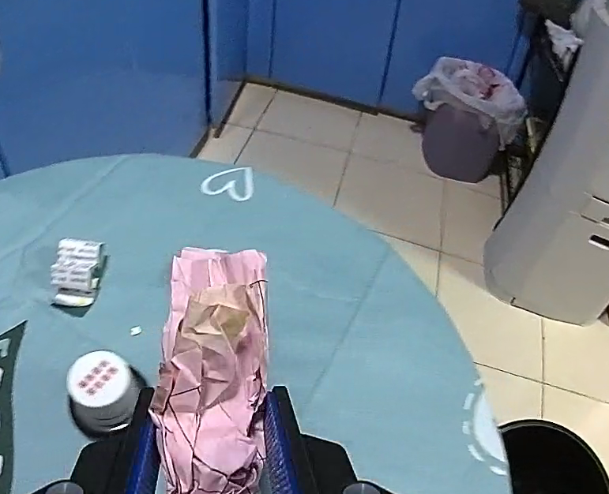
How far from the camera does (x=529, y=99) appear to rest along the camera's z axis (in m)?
1.373

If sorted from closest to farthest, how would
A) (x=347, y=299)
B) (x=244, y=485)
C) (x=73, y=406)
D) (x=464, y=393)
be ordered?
(x=244, y=485), (x=73, y=406), (x=464, y=393), (x=347, y=299)

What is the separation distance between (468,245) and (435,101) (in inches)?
16.40

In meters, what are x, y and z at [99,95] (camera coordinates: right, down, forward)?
(-0.345, -0.273, 0.769)

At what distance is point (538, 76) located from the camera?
1.299 metres

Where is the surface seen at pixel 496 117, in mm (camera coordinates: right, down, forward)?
(538, -358, 1246)

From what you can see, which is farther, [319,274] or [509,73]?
[509,73]

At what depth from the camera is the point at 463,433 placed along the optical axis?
279 millimetres

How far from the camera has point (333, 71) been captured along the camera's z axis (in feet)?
5.065

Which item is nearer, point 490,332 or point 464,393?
point 464,393

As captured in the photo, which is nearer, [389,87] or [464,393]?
[464,393]

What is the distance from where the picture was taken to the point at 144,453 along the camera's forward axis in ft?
0.279

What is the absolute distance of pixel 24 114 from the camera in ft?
1.924

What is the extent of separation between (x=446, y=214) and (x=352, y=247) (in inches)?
41.02

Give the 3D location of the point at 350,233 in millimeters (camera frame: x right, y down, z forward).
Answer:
(36, -11, 382)

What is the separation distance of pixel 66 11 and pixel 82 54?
0.091m

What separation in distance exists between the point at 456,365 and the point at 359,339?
6.9 centimetres

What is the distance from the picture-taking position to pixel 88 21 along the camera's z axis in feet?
2.182

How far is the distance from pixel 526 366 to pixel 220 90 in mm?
1113

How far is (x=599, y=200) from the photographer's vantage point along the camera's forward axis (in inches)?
34.68

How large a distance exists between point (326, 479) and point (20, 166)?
2.232 ft

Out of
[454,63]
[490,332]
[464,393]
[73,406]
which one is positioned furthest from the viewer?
[454,63]

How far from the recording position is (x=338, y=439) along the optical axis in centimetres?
26.8
